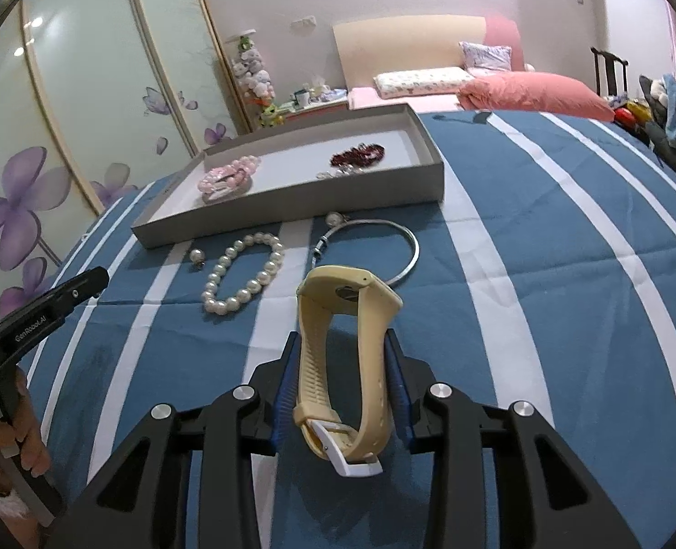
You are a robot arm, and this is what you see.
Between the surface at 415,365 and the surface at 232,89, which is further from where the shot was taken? the surface at 232,89
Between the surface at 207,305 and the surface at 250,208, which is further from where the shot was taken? the surface at 250,208
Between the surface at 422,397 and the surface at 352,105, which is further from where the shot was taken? the surface at 352,105
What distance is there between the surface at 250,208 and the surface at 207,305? 3.6 in
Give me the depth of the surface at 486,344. 4.9 in
